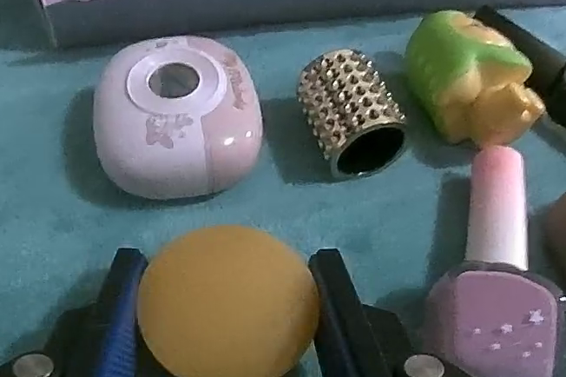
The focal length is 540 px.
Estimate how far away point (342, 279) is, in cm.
10.2
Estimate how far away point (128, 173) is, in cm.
13.2
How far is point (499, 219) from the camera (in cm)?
12.5
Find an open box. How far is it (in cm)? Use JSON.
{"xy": [316, 3], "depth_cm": 18.5}
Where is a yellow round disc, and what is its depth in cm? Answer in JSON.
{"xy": [227, 307], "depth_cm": 10.2}
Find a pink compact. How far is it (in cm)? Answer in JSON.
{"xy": [177, 130], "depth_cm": 13.2}
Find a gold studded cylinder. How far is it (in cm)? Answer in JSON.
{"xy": [351, 113], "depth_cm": 14.0}
